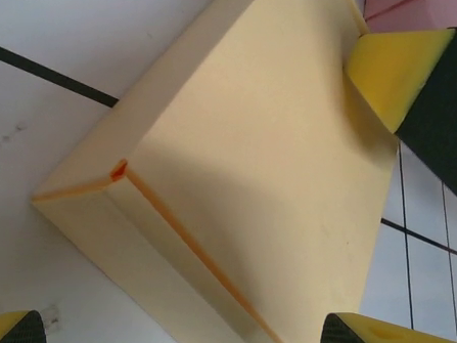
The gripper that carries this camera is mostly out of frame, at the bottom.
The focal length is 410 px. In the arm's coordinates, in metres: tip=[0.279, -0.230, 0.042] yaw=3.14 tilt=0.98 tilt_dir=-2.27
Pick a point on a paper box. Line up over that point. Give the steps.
Paper box: pixel (225, 196)
Going straight down, the gripper lands at: (99, 319)
Offset right in the image ≈ 0.007 m
Offset up in the image ≈ 0.032 m
Image right, in the arm's axes = (cos(yaw), sin(yaw)) = (cos(3.14), sin(3.14)) = (-1.000, 0.002)
Image up, in the arm's axes = (-sin(yaw), cos(yaw)) = (-0.002, -1.000)
Move = offset right × image right + offset up × image up = 0.007 × (-1.000, 0.002) + 0.032 × (-0.002, -1.000) = (-0.007, -0.032) m
Goal = tip + move = (0.279, -0.230) + (-0.007, -0.032) = (0.272, -0.262) m
Distance to move = √((-0.007)² + (-0.032)²) = 0.033 m
Lined up before the move (within 0.02 m)? 0.033 ≥ 0.02, so no
